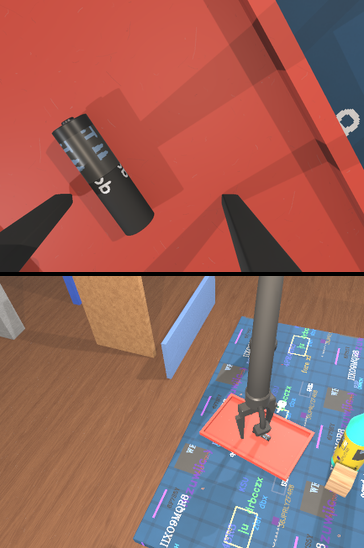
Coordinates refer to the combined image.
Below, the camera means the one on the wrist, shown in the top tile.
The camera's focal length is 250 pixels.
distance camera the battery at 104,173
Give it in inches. I'd say 3.6 in.
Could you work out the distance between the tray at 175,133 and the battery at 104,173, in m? About 0.031 m.
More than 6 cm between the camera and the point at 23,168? Yes
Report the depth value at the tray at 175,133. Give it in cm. It's about 10.2 cm away.
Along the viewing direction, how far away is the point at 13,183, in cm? About 11.0 cm.
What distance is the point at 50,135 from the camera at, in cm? The point at 50,135 sits about 10.4 cm away.
